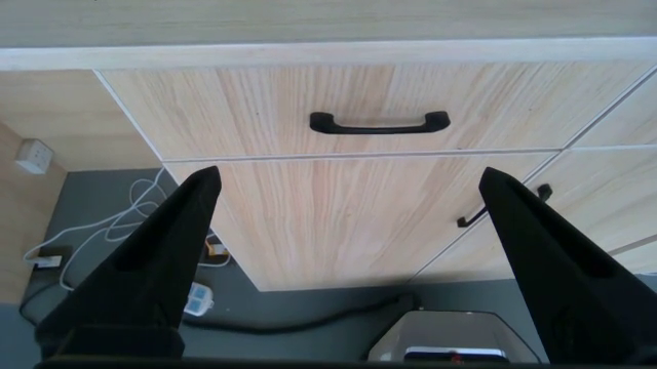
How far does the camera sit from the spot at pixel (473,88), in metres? approximately 0.287 metres
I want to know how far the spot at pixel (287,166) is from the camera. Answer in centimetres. approximately 37.8 centimetres
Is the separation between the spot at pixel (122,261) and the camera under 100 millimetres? yes
